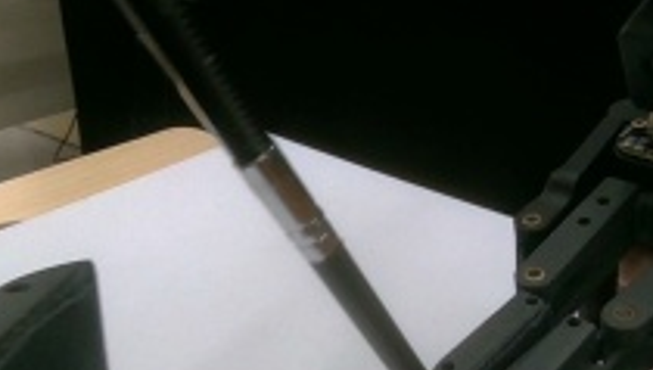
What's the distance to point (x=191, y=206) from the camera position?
About 49 centimetres.

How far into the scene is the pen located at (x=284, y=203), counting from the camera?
About 9 centimetres.

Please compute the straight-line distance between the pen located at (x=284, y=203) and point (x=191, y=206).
About 42 centimetres.

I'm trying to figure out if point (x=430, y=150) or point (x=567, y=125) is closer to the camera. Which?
Point (x=567, y=125).

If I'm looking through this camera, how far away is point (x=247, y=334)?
About 36 centimetres.

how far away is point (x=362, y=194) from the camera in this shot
About 54 centimetres.

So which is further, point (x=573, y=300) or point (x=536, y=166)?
Point (x=536, y=166).

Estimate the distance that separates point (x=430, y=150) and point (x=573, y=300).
About 100 centimetres.

